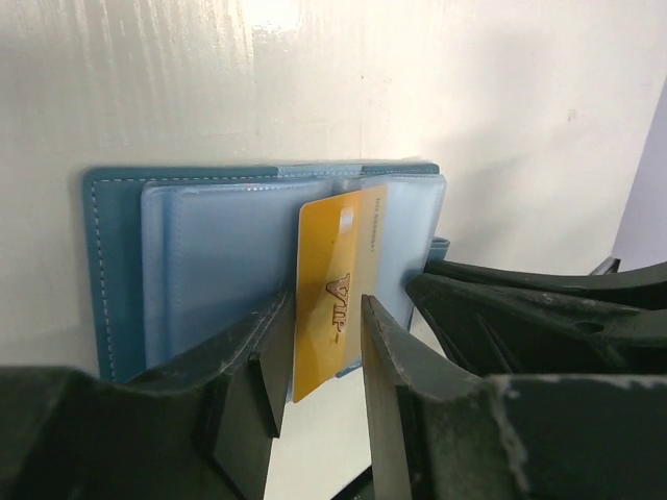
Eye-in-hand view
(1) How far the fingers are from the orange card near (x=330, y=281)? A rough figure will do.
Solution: 2 centimetres
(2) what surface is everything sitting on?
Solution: a glossy white tabletop
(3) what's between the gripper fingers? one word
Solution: card
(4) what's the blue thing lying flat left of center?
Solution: It's a blue wallet-style holder with clear plastic sleeves and stitched edges.
